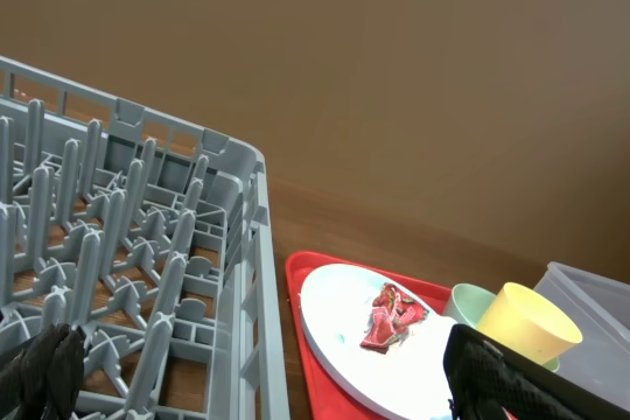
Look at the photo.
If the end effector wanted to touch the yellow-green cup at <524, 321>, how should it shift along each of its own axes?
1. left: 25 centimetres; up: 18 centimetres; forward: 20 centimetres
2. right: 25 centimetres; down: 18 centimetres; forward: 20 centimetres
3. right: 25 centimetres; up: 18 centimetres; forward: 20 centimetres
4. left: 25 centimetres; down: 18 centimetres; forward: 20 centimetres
2

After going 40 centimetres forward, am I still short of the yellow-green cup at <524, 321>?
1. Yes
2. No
2

